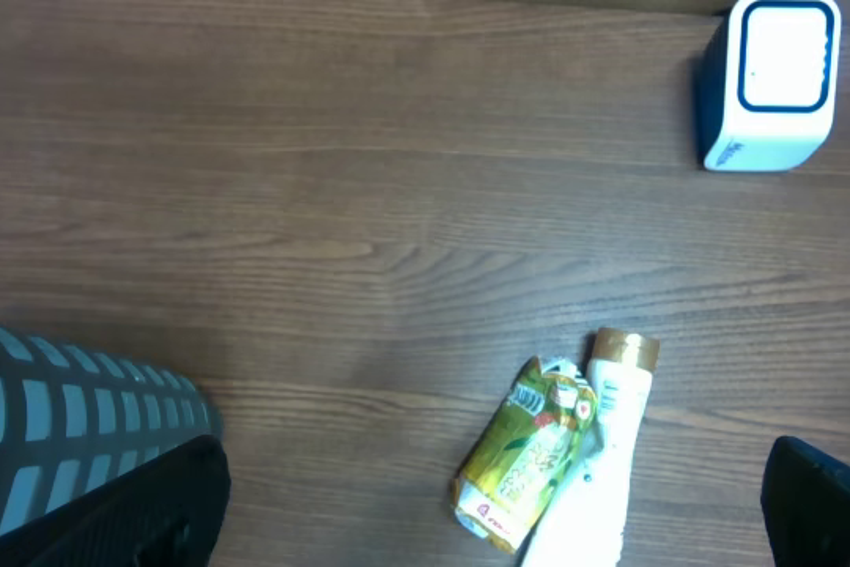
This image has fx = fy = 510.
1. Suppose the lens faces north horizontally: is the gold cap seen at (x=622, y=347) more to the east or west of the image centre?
east
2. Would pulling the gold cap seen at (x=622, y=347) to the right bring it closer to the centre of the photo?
no
